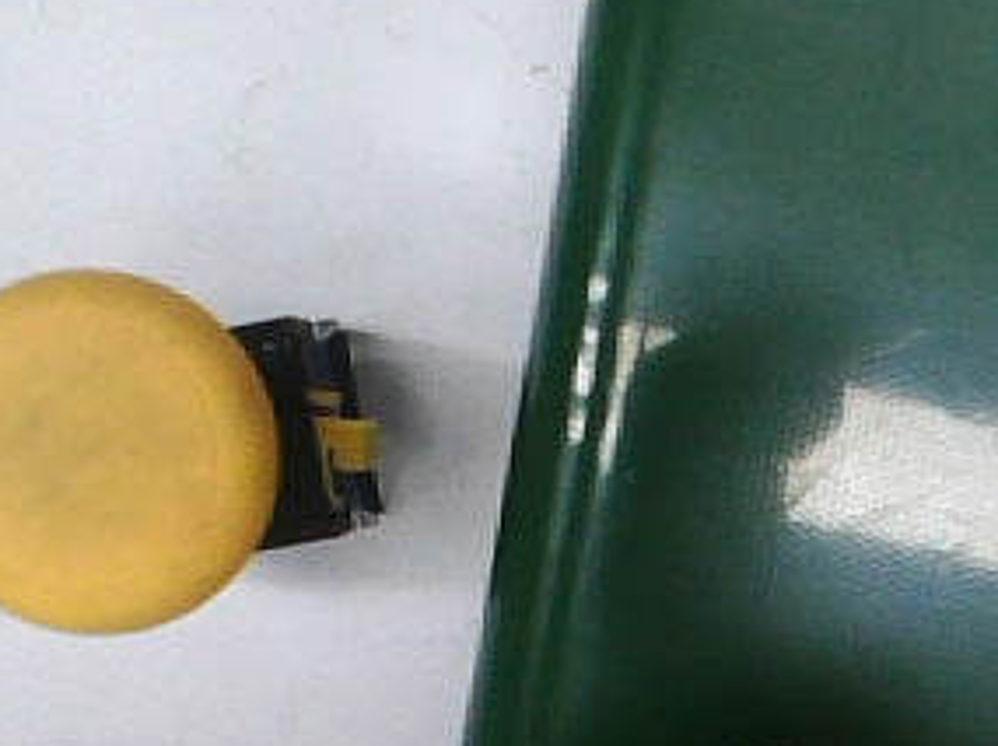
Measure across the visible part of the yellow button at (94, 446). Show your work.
True span ≈ 3.8 cm
Edge pixels: (94, 271), (94, 632)
Apparent span = 632 - 271 = 361 px
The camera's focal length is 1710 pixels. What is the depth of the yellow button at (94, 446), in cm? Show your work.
Distance = focal length × true span / apparent span = 1710 × 3.8 / 361 = 18.0 cm
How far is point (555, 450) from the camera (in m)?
0.189
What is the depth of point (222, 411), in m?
0.182
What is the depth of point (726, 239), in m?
0.185
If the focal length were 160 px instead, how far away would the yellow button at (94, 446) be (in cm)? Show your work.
Distance = focal length × true span / apparent span = 160 × 3.8 / 361 = 1.7 cm
